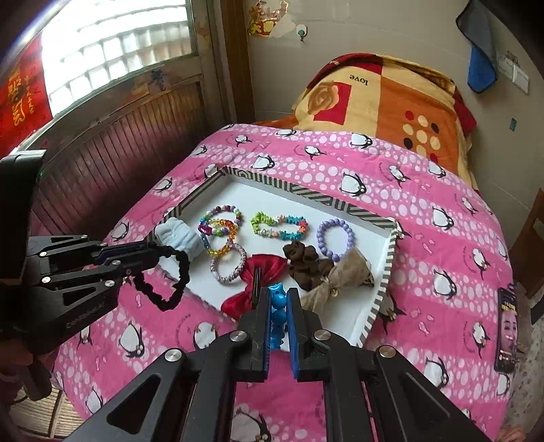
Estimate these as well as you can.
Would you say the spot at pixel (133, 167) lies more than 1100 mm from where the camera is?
no
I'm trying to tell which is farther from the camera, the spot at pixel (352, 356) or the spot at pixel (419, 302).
the spot at pixel (419, 302)
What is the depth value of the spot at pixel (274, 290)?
127 mm
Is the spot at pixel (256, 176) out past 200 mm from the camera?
yes
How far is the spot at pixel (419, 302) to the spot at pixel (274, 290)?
234 mm
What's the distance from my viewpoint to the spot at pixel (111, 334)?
221 mm
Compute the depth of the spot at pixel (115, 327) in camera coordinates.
228 mm
